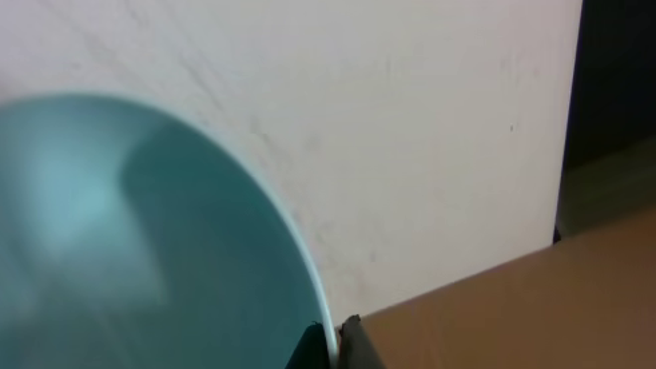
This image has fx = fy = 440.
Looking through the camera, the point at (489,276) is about 538 mm away.
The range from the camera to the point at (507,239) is 494 mm.
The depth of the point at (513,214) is 450 mm.
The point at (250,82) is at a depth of 241 mm.
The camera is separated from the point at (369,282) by 489 mm.
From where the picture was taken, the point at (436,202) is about 392 mm away.
